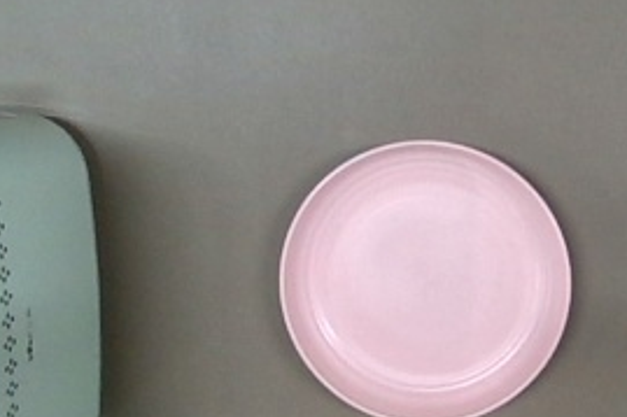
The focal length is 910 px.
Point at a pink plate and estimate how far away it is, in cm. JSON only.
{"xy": [423, 257], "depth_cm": 63.7}
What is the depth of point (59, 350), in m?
0.573
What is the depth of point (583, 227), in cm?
63.1
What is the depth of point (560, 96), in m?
0.620
